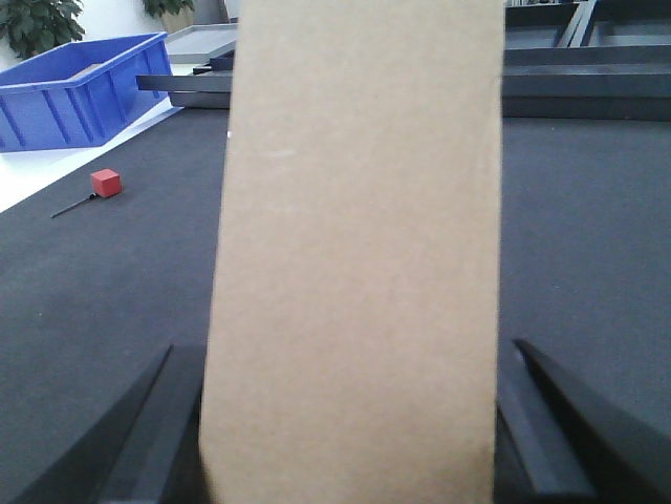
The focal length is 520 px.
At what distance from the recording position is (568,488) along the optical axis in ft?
0.232

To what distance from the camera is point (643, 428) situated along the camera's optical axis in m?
0.075

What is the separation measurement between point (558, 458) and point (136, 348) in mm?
569

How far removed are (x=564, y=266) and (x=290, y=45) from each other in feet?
1.905

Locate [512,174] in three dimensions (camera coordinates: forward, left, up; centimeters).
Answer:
(79.4, -27.2, 9.2)

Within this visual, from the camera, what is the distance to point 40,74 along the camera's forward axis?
144.7 cm

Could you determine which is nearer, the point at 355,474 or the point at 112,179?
the point at 355,474

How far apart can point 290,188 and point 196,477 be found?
0.165ft

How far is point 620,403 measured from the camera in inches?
16.24

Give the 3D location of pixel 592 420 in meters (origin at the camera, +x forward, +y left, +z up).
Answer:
(0.077, -0.038, -0.027)

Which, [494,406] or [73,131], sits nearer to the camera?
[494,406]

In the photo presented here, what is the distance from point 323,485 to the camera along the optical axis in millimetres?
86

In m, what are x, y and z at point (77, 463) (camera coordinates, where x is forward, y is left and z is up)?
(0.074, 0.036, -0.032)

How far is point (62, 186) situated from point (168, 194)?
268 millimetres

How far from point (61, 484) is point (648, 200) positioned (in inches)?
29.92

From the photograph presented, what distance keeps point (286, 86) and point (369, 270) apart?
35 mm

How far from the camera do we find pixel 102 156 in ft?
3.662

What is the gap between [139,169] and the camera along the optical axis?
101.5 cm

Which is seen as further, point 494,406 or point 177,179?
point 177,179

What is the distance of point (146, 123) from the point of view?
1304 mm

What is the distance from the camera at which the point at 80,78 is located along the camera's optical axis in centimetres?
111.6

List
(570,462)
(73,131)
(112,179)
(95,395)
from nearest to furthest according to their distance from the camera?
(570,462)
(95,395)
(112,179)
(73,131)

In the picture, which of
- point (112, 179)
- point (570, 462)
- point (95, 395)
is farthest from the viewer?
point (112, 179)
